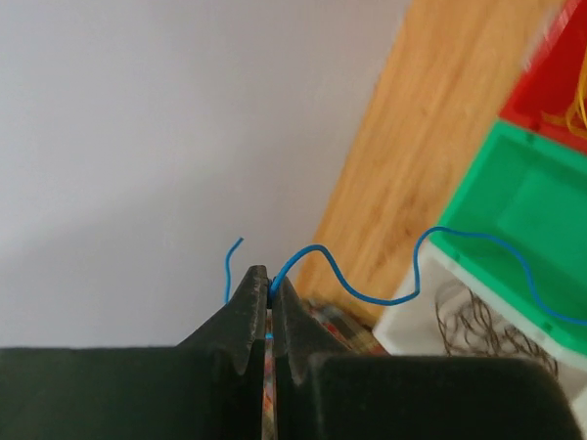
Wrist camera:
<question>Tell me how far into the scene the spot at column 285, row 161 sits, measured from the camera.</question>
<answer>~56.7 cm.</answer>
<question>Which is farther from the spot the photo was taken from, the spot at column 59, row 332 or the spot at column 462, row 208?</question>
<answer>The spot at column 59, row 332.</answer>
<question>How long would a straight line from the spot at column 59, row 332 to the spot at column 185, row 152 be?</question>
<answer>~28.7 cm.</answer>
